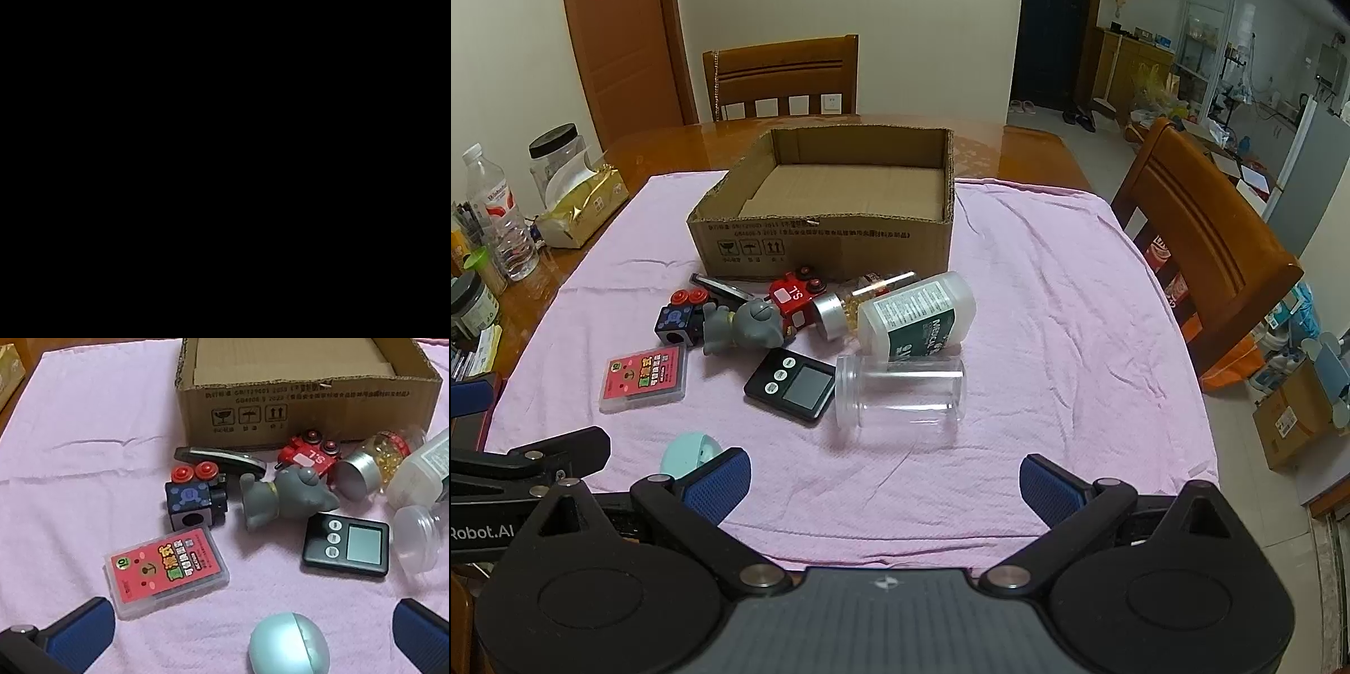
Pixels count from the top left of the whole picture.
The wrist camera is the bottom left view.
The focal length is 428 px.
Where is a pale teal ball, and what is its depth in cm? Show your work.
Pixel: (290, 655)
Edge pixels: (250, 664), (329, 647)
Size in pixels = √((329 - 250)² + (664 - 647)²) = 81 px
Actual size ≈ 5.2 cm
Depth = focal length × actual size / size in pixels = 428 × 5.2 / 81 = 27.5 cm
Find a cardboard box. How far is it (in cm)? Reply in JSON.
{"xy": [305, 402], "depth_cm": 37.6}
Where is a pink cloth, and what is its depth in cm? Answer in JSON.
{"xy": [42, 483], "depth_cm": 38.2}
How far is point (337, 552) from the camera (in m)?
0.32
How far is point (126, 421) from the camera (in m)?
0.44
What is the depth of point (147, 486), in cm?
38.1
